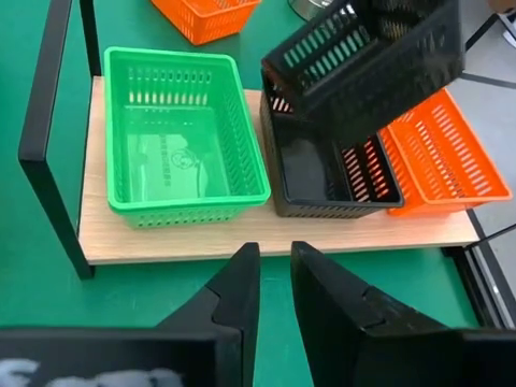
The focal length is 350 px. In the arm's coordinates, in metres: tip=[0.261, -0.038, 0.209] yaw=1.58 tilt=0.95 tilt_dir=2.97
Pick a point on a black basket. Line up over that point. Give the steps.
Black basket: at (332, 181)
Going straight down, the gripper lands at: (190, 356)
Offset right in the image ≈ 0.129 m
Offset up in the image ≈ 0.164 m
Image right, in the arm's axes = (cos(yaw), sin(yaw)) = (cos(1.58), sin(1.58)) = (-0.009, 1.000)
Image up, in the arm's axes = (-sin(yaw), cos(yaw)) = (-1.000, -0.009)
Move = offset right · image right + offset up · image up = 0.129 · (-0.009, 1.000) + 0.164 · (-1.000, -0.009) = (-0.165, 0.128) m
Goal = tip + move = (0.261, -0.038) + (-0.165, 0.128) = (0.096, 0.090) m
Distance to move = √((-0.165)² + 0.128²) = 0.209 m
Lined up before moving (within 0.02 m)? 0.209 ≥ 0.02, so no
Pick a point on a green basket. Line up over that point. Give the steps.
Green basket: at (187, 175)
Going straight down, the gripper lands at: (190, 356)
Offset right in the image ≈ -0.020 m
Offset up in the image ≈ 0.140 m
Image right, in the arm's axes = (cos(yaw), sin(yaw)) = (cos(1.58), sin(1.58)) = (-0.009, 1.000)
Image up, in the arm's axes = (-sin(yaw), cos(yaw)) = (-1.000, -0.009)
Move = offset right · image right + offset up · image up = -0.020 · (-0.009, 1.000) + 0.140 · (-1.000, -0.009) = (-0.140, -0.021) m
Goal = tip + move = (0.261, -0.038) + (-0.140, -0.021) = (0.121, -0.059) m
Distance to move = √((-0.140)² + (-0.021)²) = 0.142 m
Lined up before moving (within 0.02 m)? 0.142 ≥ 0.02, so no
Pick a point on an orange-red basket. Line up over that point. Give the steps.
Orange-red basket: at (447, 173)
Going straight down, the gripper lands at: (190, 356)
Offset right in the image ≈ 0.266 m
Offset up in the image ≈ 0.189 m
Image right, in the arm's axes = (cos(yaw), sin(yaw)) = (cos(1.58), sin(1.58)) = (-0.009, 1.000)
Image up, in the arm's axes = (-sin(yaw), cos(yaw)) = (-1.000, -0.009)
Move = offset right · image right + offset up · image up = 0.266 · (-0.009, 1.000) + 0.189 · (-1.000, -0.009) = (-0.191, 0.264) m
Goal = tip + move = (0.261, -0.038) + (-0.191, 0.264) = (0.070, 0.226) m
Distance to move = √((-0.191)² + 0.264²) = 0.326 m
Lined up before moving (within 0.02 m)? 0.326 ≥ 0.02, so no
